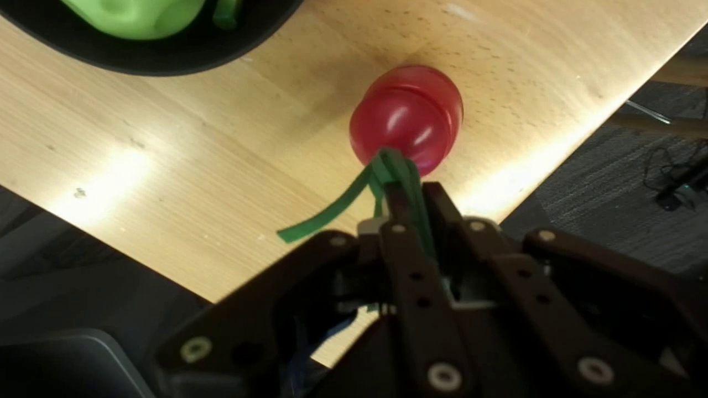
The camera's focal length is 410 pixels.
The surface at (588, 186) is at a depth of 1184 millimeters.
Relative to the camera, the surface at (621, 242) sits at a depth of 1262 millimeters.
Relative to the camera, the surface at (595, 347) sits at a depth of 72 millimeters.
The distance between the camera and the surface at (494, 126) comes out to 230 millimeters.
